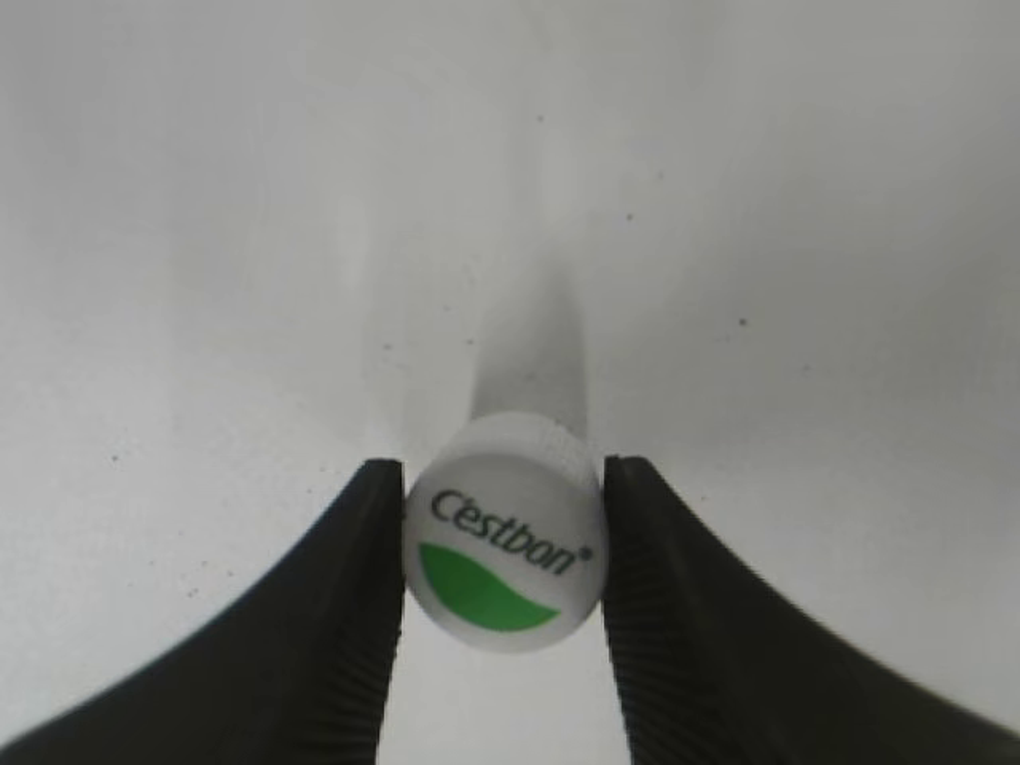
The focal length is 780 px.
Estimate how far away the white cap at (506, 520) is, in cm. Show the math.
Actual span ≈ 3.3 cm
Endpoints: (506, 413), (506, 651)
Span in the image = 651 − 413 = 238 px
Distance = focal length × actual span / span in the image = 780 × 3.3 / 238 = 10.8 cm
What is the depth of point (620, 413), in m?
0.128
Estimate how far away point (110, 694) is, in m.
0.065
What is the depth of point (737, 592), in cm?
8.2
